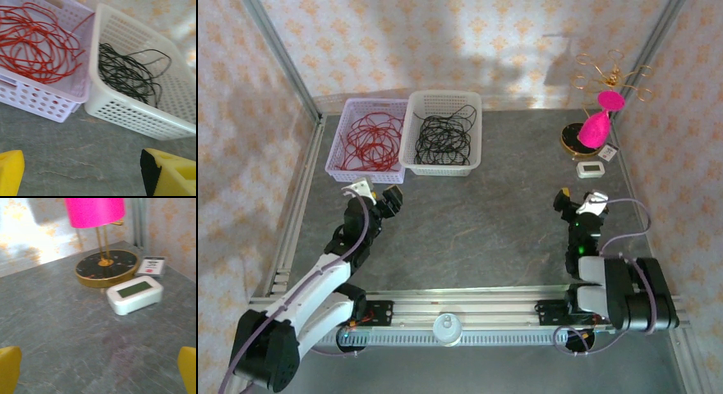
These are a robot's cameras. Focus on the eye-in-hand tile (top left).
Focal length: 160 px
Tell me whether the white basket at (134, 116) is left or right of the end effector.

Right, no doubt.

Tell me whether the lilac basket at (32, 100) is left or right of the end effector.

Left, no doubt.

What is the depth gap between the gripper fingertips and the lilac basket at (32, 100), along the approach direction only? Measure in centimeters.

Looks like 14.0 cm.

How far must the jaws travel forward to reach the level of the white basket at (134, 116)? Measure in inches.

That'd be 6.3 in.

